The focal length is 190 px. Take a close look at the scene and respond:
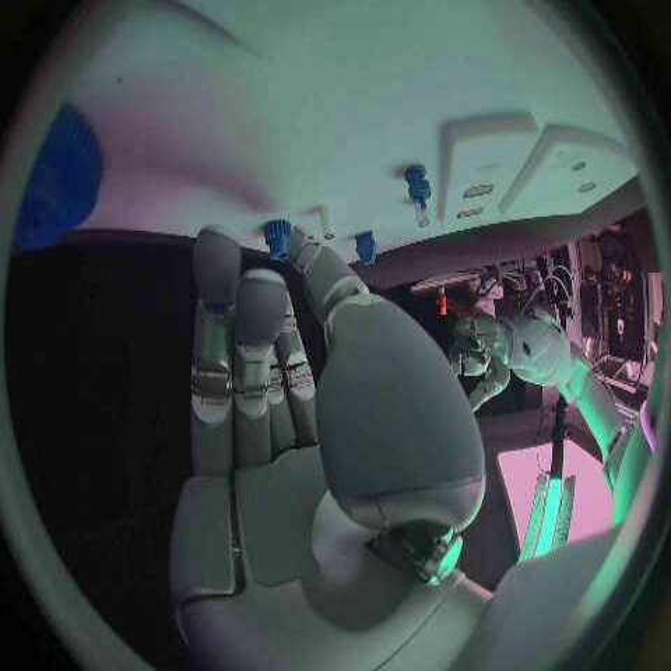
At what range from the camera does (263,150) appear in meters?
0.07

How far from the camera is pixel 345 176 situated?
96 mm

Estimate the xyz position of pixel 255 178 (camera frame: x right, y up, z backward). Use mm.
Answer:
(-39, 65, -81)

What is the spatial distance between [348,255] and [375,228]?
68 mm

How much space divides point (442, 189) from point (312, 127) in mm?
100

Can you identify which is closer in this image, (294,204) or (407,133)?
(407,133)

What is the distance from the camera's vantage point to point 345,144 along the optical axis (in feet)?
0.24

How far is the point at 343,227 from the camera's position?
16.1cm

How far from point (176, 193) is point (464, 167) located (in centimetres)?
15.9

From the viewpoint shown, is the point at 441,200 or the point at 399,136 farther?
the point at 441,200

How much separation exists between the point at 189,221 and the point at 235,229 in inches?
1.41

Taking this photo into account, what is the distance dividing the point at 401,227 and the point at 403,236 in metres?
0.03

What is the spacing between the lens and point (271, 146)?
0.212ft

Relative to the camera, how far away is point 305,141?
6.7 centimetres

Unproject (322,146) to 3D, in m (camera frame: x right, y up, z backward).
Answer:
(-0.004, 0.070, -0.071)

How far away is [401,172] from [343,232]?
0.08 metres

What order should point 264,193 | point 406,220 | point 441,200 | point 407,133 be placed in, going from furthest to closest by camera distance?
point 406,220, point 441,200, point 264,193, point 407,133

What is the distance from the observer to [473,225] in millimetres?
174

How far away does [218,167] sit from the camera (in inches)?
2.58

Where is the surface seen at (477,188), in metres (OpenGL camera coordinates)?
(0.104, 0.083, -0.094)

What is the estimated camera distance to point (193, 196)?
0.247ft

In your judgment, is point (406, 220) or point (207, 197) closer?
point (207, 197)

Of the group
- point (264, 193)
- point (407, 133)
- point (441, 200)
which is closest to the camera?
point (407, 133)
